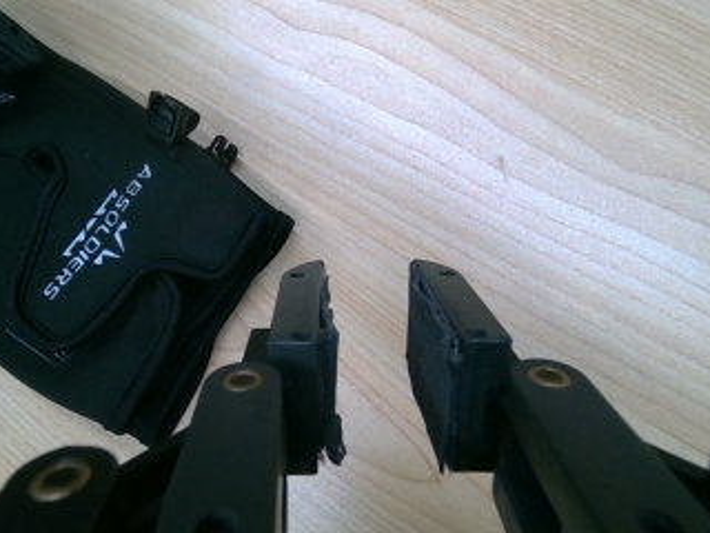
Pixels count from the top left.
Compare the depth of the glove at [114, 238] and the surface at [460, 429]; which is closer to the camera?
the surface at [460, 429]
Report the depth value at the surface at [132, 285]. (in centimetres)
~14.9 centimetres
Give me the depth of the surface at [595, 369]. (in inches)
~6.3 inches
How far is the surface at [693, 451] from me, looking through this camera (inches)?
~6.1 inches
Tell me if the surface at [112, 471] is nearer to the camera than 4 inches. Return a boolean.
true
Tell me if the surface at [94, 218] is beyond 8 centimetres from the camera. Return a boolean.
true
